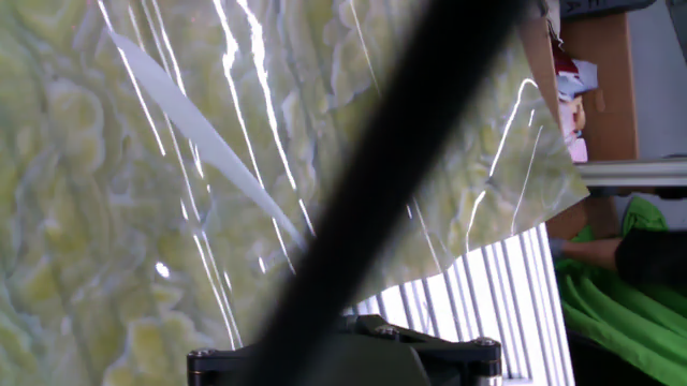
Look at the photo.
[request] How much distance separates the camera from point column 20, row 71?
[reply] 41.5 centimetres.
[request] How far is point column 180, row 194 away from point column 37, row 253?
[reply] 13.1 centimetres.
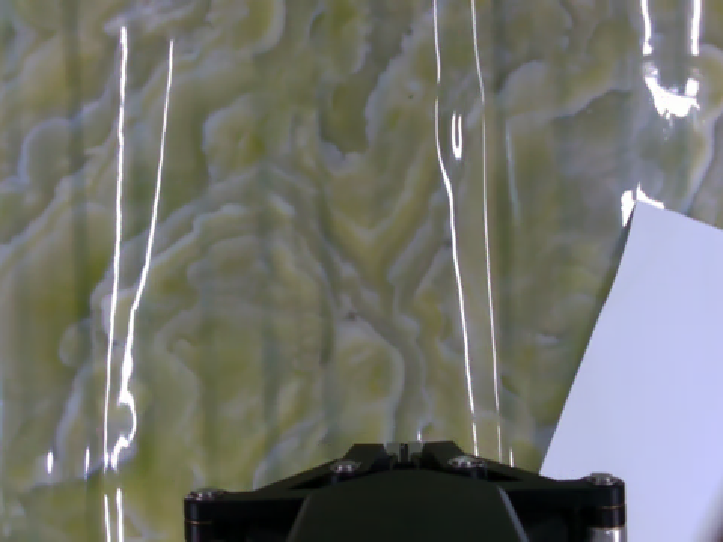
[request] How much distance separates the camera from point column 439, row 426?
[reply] 45.3 centimetres.
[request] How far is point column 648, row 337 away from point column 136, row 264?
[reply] 34.4 centimetres.
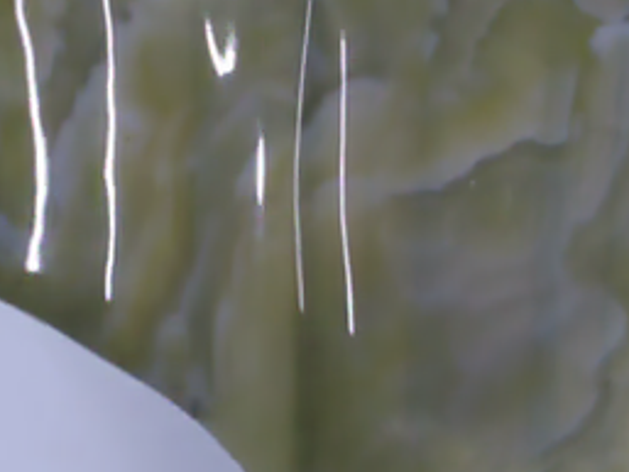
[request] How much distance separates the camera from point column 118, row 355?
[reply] 39.2 centimetres.
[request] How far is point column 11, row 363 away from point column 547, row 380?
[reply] 18.2 centimetres.
